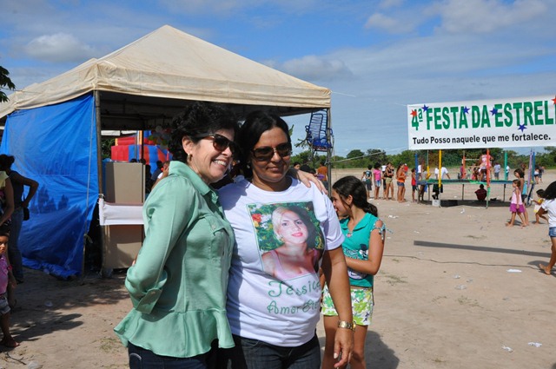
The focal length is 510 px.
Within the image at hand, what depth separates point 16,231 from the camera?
6.87 m

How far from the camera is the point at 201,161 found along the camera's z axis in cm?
200

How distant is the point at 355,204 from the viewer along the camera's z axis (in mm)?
3662

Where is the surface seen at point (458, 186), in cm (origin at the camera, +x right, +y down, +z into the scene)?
(1085, 10, 3092)

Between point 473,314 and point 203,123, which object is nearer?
point 203,123

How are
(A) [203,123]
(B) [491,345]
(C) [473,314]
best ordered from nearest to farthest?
(A) [203,123] < (B) [491,345] < (C) [473,314]

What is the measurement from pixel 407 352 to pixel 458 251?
565cm

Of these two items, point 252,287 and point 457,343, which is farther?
point 457,343

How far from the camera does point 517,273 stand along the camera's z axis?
7.89 m

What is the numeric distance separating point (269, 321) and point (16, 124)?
904 centimetres

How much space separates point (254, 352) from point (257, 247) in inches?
16.5

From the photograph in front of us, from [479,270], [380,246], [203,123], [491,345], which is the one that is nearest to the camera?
[203,123]

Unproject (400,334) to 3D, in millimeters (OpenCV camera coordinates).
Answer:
(1252, 1530, 5230)

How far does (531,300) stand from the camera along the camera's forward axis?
6.46 meters

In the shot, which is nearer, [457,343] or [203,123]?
[203,123]

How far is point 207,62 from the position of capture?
8586mm

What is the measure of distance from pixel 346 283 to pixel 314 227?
1.22 feet

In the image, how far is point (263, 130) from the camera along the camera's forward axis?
222cm

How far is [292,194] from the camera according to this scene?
2.25 m

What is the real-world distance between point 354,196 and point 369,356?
1791 mm

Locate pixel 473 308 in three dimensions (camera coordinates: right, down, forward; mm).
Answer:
(2328, 1483, 6133)

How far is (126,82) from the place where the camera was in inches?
283

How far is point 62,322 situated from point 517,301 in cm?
537
